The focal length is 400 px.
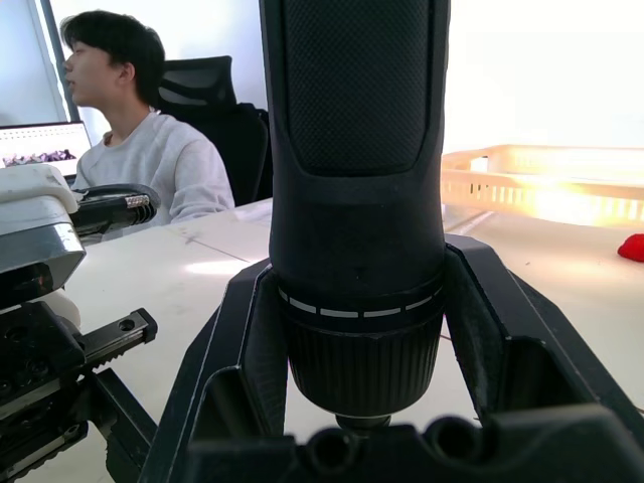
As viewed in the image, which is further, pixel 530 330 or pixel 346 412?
pixel 346 412

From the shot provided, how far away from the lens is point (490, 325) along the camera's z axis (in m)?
0.06

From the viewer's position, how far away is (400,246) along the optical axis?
0.238ft

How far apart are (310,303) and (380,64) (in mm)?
45

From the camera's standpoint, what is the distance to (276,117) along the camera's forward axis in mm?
69

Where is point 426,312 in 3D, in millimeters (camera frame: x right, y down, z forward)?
(21, 15, 80)

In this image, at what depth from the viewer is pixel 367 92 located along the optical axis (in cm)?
6.3

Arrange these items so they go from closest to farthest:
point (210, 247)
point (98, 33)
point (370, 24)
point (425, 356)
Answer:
point (370, 24)
point (425, 356)
point (210, 247)
point (98, 33)

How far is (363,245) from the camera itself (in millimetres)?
71

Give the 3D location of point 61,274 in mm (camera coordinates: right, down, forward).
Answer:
(-79, 11, 118)

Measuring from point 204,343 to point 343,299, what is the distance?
0.03 meters

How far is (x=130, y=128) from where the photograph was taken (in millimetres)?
919

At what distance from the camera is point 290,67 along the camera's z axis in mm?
65

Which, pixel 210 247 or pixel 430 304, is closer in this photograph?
pixel 430 304

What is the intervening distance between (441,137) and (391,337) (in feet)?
0.13

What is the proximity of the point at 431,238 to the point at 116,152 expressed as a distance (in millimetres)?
1001

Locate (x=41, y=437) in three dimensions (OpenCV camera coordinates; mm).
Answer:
(-95, 67, 132)

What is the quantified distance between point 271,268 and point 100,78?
0.99 meters

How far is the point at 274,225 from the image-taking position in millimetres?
80

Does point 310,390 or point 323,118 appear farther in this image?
point 310,390

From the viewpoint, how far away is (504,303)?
64 millimetres

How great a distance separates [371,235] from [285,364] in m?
0.04

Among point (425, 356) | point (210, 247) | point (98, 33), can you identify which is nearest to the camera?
point (425, 356)
